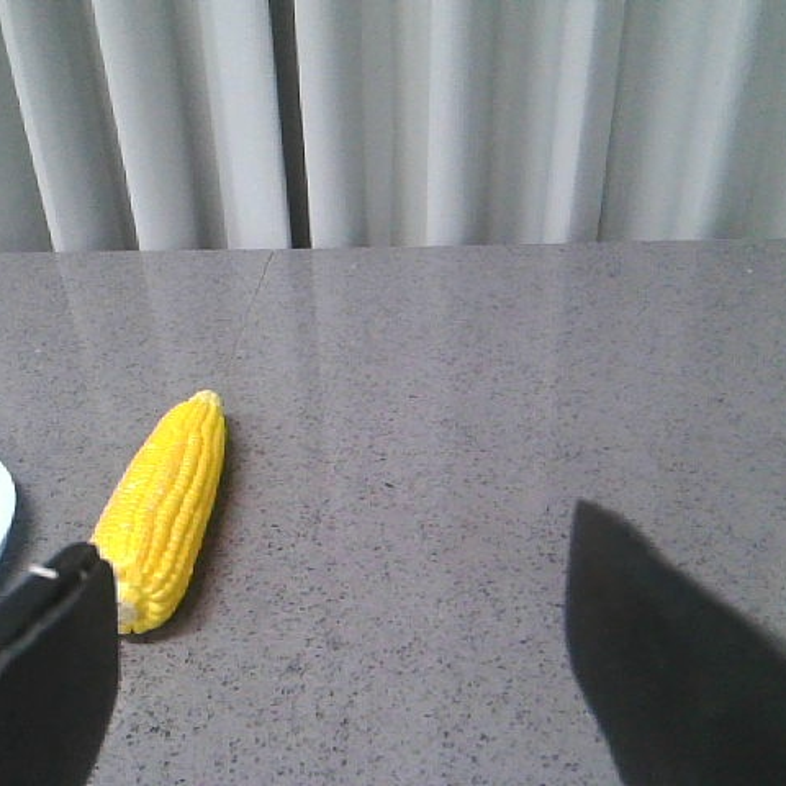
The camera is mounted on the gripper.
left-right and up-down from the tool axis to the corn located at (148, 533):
left 9 centimetres; down 13 centimetres
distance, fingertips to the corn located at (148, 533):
27 centimetres
